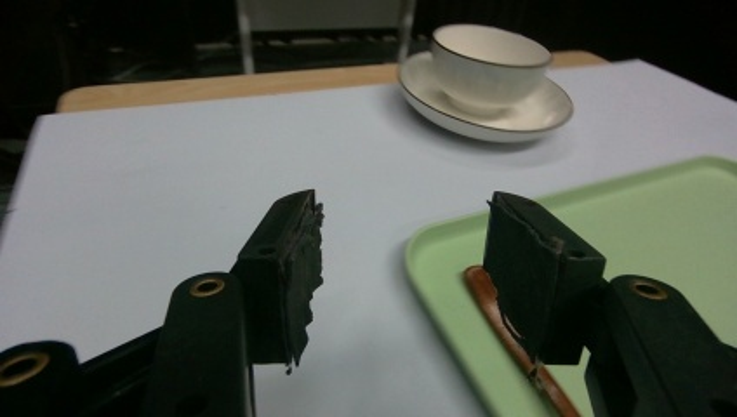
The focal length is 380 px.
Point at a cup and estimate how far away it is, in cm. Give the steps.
Location: (489, 63)
Edges: (435, 69), (544, 69)
Span in pixels = 544 - 435 = 109 px
Physical span ≈ 9.7 cm
Depth = focal length × physical span / span in pixels = 380 × 9.7 / 109 = 33.8 cm
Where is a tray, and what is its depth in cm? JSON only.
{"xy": [654, 216], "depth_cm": 30.5}
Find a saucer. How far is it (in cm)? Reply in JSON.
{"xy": [546, 108], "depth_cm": 39.1}
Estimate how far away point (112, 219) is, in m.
0.24
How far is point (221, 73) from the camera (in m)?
1.80
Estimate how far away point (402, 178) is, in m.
0.31
